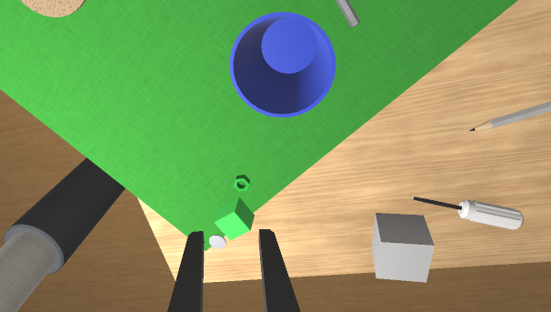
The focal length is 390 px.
The cube near (235,218) appears at a camera distance of 43 cm.
From the viewpoint of this photo, the point at (324,281) is 137 cm away.
The estimated depth of the nut near (239,186) from the camera is 44 cm.
From the viewpoint of this photo, the cup near (282,65) is 37 cm away.
The range from the camera to the screwdriver near (484,213) is 41 cm.
Comparing how far the point at (208,183) and the point at (504,42) are from the camera, the farther is the point at (208,183).
